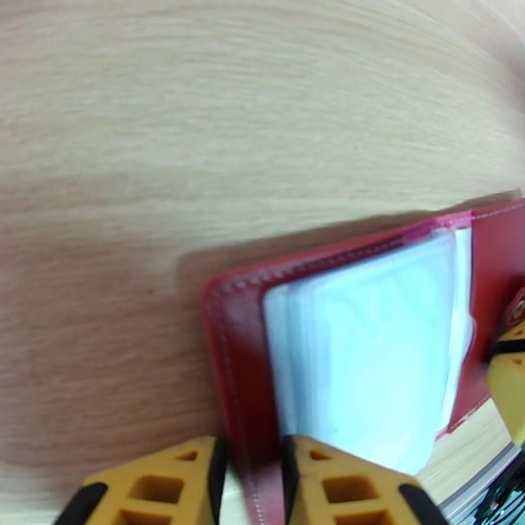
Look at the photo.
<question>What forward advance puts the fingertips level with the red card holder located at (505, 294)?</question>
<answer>5.5 cm</answer>
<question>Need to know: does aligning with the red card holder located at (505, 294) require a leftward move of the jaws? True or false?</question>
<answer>false</answer>
